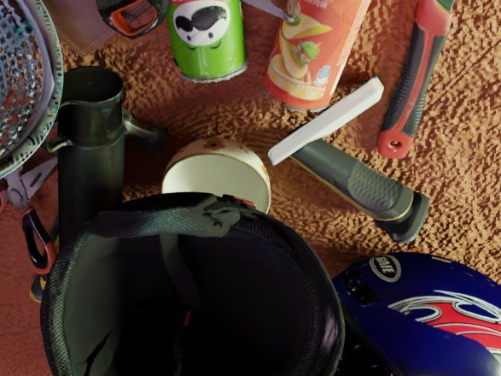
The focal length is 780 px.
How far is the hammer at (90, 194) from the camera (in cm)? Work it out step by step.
Edge pixels: (156, 124), (31, 298)
Real span across the view ≈ 24.5 cm
Apparent span = √((156 − 31)² + (298 − 124)²) = 214 px
Depth = focal length × real span ÷ apparent span = 780 × 24.5 ÷ 214 = 89.3 cm
